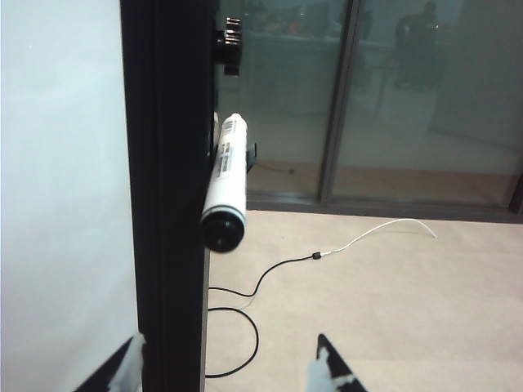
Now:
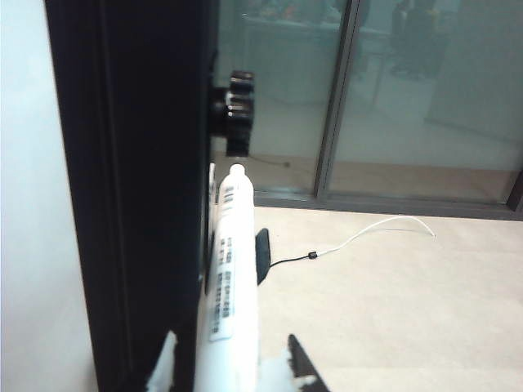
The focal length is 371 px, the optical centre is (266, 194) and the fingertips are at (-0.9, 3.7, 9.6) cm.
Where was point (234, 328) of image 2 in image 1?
[229, 175]
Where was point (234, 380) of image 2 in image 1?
[228, 194]
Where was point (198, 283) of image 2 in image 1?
[207, 160]
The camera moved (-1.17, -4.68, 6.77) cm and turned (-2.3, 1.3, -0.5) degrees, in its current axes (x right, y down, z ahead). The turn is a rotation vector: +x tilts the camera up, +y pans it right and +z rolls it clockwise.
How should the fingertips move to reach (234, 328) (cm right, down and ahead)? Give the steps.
Match in image 1: (229, 175)
Lens distortion: small
Corrected for the turn = (229, 175) rotated by (2.3, -1.3, 0.5) degrees = (221, 160)
Shift in y = 160 - 328 = -168 px
Pixels from centre = 160 - 194 = -34 px
Depth = (focal length * move down - pixels from centre * move ahead) / shift = (371 * (-4.68) - (-34) * 6.77) / (-168) = (-1736.28 - (-230.18)) / (-168) = -1506.1 / (-168) = 9.0 cm
Right of the camera = (x - centre x) * depth / focal length = (234 - 266) * 9.0 / 371 = -0.8 cm
Down from the camera = (y - centre y) * depth / focal length = (328 - 194) * 9.0 / 371 = 3.3 cm
From the fingertips = (right, down, depth) - fingertips = (-0.8, 3.3, 9.0) - (-0.9, 3.7, 9.6) = (0.1, -0.4, -0.6) cm
Between the fingers? yes
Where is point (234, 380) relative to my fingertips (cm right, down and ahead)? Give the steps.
Match in image 1: (228, 194)
Lens distortion: small
Corrected for the turn = (228, 194) rotated by (2.3, -1.3, 0.5) degrees = (220, 179)
Shift in y = 179 - 380 = -201 px
Pixels from centre = 179 - 194 = -15 px
Depth = (focal length * move down - pixels from centre * move ahead) / shift = (371 * (-4.68) - (-15) * 6.77) / (-201) = (-1736.28 - (-101.55)) / (-201) = -1634.73 / (-201) = 8.1 cm
Right of the camera = (x - centre x) * depth / focal length = (234 - 266) * 8.1 / 371 = -0.7 cm
Down from the camera = (y - centre y) * depth / focal length = (380 - 194) * 8.1 / 371 = 4.1 cm
From the fingertips = (right, down, depth) - fingertips = (-0.7, 4.1, 8.1) - (-0.9, 3.7, 9.6) = (0.2, 0.4, -1.5) cm
Between the fingers? yes
